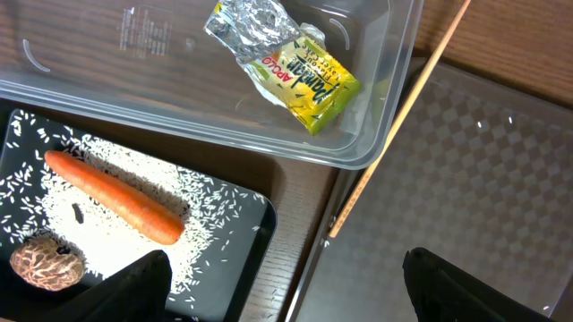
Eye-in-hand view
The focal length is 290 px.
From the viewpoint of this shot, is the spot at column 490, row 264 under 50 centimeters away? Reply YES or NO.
YES
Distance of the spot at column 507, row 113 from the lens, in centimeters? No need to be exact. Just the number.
28
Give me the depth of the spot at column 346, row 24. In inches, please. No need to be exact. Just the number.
10
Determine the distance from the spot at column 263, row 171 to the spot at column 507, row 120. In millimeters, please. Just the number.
242
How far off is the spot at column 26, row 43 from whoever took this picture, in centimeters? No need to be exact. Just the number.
25
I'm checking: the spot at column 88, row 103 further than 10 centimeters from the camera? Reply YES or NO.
YES
